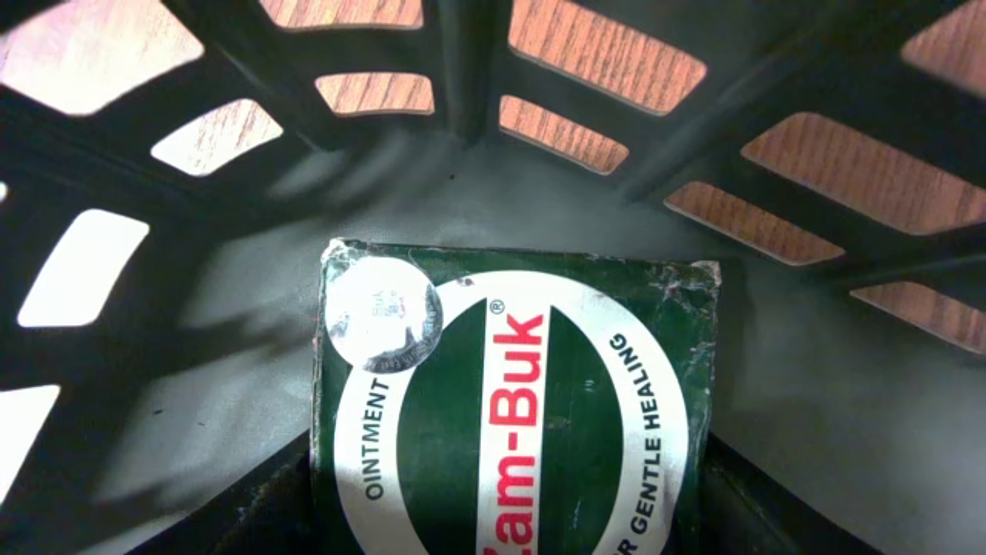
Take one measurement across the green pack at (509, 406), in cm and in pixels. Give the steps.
Real span ≈ 5.6 cm
Endpoints: (314, 395), (709, 418)
Apparent span = √((709 − 314)² + (418 − 395)²) = 396 px
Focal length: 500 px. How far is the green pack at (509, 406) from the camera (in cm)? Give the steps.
Distance from the camera = focal length × real span ÷ apparent span = 500 × 5.6 ÷ 396 = 7.1 cm
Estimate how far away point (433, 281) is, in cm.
6.9
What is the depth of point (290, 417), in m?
0.098
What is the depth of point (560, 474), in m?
0.069
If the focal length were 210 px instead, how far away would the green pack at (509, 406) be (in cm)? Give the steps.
Distance from the camera = focal length × real span ÷ apparent span = 210 × 5.6 ÷ 396 = 3.0 cm
